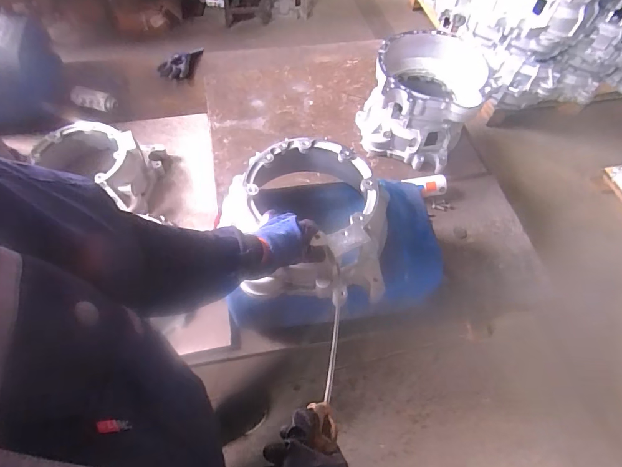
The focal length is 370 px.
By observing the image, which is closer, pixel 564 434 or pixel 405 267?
pixel 405 267

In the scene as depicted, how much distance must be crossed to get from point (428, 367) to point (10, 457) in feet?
4.310

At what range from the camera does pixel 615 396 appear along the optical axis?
1.254m

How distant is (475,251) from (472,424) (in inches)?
23.48

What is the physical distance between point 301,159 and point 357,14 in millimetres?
1995

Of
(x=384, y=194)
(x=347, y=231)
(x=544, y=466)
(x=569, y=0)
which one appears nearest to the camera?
(x=347, y=231)

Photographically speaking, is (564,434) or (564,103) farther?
(564,103)

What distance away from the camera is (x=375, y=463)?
1.133 metres

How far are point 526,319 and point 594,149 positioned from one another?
1000 millimetres

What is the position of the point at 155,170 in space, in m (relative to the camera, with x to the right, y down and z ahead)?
(-0.451, -0.182, 1.081)

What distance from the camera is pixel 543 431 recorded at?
3.906 ft

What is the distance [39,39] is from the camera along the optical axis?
117.2cm

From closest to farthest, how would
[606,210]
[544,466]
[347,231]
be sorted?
1. [347,231]
2. [544,466]
3. [606,210]

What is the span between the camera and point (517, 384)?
1275 millimetres

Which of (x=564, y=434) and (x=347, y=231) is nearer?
(x=347, y=231)

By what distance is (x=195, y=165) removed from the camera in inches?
45.44

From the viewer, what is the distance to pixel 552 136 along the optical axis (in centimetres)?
183.0

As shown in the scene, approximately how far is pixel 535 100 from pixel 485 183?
0.914m

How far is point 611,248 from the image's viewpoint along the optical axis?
1.634 metres

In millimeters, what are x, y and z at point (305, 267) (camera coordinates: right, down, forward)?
(-9, 58, 641)

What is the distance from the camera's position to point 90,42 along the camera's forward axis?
207.1cm

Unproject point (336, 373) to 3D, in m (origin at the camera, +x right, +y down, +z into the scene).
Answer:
(0.086, 0.468, 1.246)

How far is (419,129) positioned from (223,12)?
1823mm
